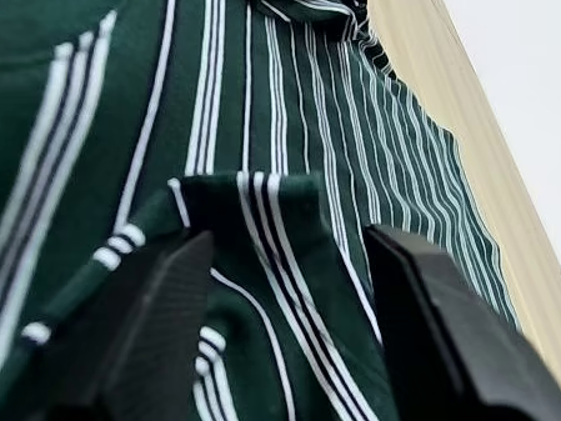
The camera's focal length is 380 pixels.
Compute the depth difference, pixel (206, 406) minus pixel (140, 374). Report lengths in centimetres. Just the number.

4.6

Which is farther out, pixel (6, 86) or the sleeve located at (260, 209)?

sleeve located at (260, 209)

3.9 cm — is pixel (70, 216) closer than that to the camera?

No.

